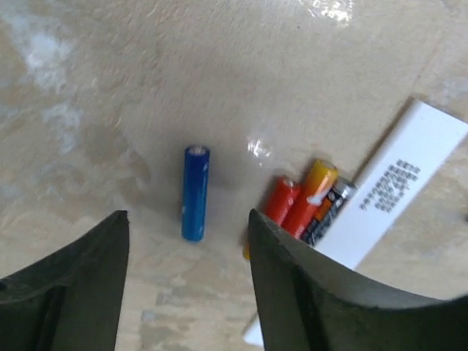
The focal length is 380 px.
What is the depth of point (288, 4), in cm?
12.9
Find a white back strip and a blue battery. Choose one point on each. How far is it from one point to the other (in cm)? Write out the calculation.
White back strip: at (399, 183), depth ≈ 16.2 cm
Blue battery: at (196, 189), depth ≈ 15.6 cm
Difference in the image plane ≈ 8.9 cm
Depth difference = 16.2 - 15.6 = 0.6 cm
Straight-line distance = √(difference in the image plane² + depth difference²) = √(8.9² + 0.6²) = 8.9 cm
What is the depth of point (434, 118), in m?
0.149
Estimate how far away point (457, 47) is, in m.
0.139
